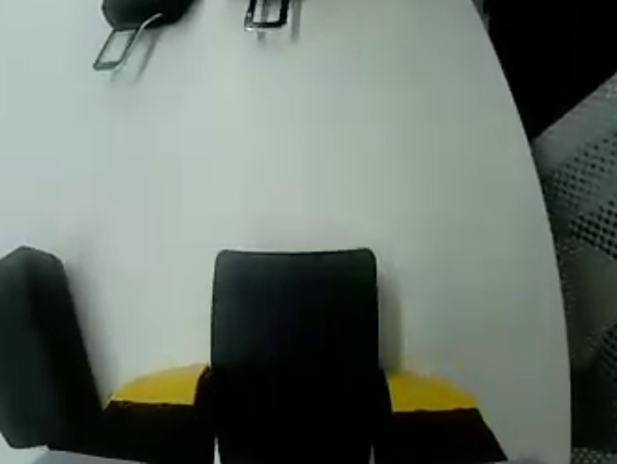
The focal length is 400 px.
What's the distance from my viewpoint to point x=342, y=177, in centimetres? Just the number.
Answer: 15.2
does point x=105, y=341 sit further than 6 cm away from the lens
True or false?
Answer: true
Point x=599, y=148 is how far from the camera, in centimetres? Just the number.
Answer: 12.4
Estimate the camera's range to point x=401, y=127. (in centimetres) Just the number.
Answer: 15.7
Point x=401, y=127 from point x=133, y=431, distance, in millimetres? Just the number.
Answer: 144
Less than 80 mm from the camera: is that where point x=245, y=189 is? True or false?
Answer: false
